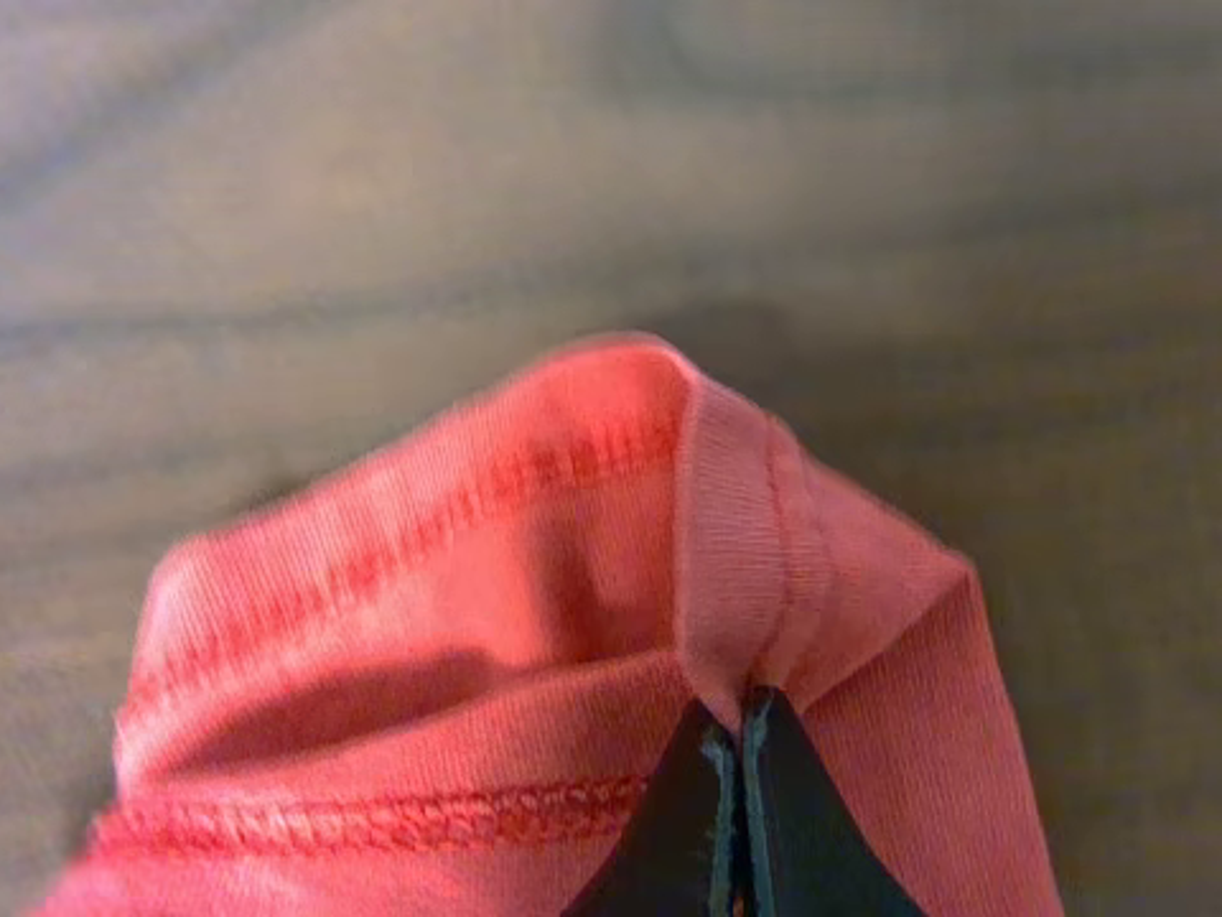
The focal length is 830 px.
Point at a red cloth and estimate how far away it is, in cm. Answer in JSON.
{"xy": [428, 645], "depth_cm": 11.5}
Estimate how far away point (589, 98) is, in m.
0.12
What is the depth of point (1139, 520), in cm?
10.4
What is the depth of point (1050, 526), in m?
0.11
